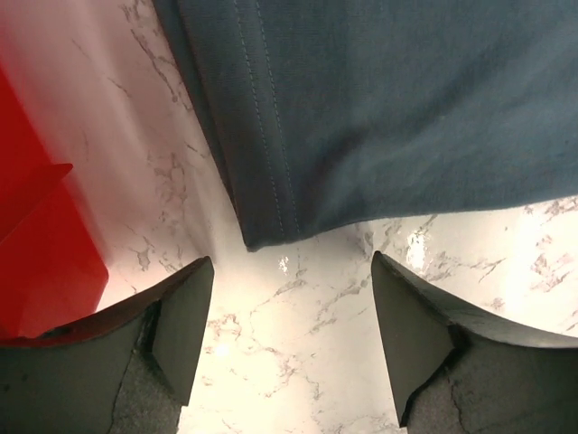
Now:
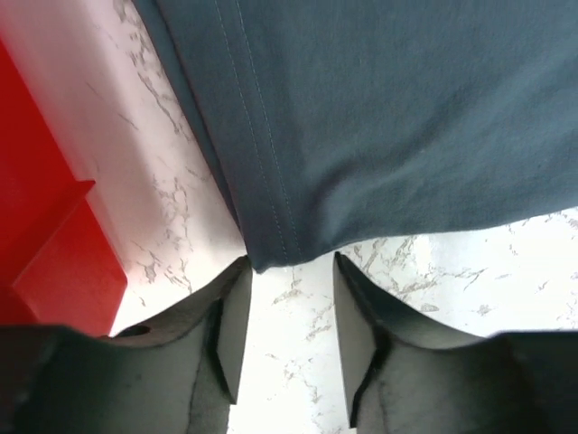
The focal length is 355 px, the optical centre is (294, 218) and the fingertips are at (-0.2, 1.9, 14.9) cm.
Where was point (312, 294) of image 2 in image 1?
[317, 285]
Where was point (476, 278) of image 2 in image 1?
[492, 269]
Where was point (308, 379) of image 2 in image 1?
[310, 375]
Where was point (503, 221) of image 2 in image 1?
[523, 202]
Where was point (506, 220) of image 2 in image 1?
[526, 200]
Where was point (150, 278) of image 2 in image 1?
[143, 265]
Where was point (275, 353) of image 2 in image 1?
[276, 348]
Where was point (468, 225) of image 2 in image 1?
[484, 205]
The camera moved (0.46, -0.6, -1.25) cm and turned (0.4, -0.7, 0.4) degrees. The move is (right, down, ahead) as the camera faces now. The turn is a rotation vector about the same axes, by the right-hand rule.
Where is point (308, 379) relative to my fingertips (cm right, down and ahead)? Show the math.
Same point in image 1: (310, 375)
Lens distortion: small
With the camera's turn undone = (310, 375) rotated by (-0.4, 0.7, -0.4) degrees = (316, 378)
Disparity in x = 316 - 308 = 8 px, too small to triangulate
Depth by eye ≈ 22.4 cm
Right of the camera = (x - centre x) * depth / focal length = (308 - 294) * 22.4 / 355 = 0.9 cm
Down from the camera = (y - centre y) * depth / focal length = (379 - 218) * 22.4 / 355 = 10.2 cm
From the fingertips = (right, down, depth) - fingertips = (0.9, 10.2, 22.4) - (-0.2, 1.9, 14.9) = (1.1, 8.3, 7.5) cm
Would closing now pinch that exact spot? no
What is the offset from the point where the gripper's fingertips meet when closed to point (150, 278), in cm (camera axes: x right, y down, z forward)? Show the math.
Same point in image 1: (143, 265)
Lens distortion: small, but the shift is too small to rely on once the turn is undone
Depth by eye ≈ 16.9 cm
Right of the camera = (x - centre x) * depth / focal length = (150 - 294) * 16.9 / 355 = -6.9 cm
Down from the camera = (y - centre y) * depth / focal length = (278 - 218) * 16.9 / 355 = 2.9 cm
From the fingertips = (right, down, depth) - fingertips = (-6.9, 2.9, 16.9) - (-0.2, 1.9, 14.9) = (-6.7, 1.0, 2.0) cm
Would closing now pinch that exact spot? no
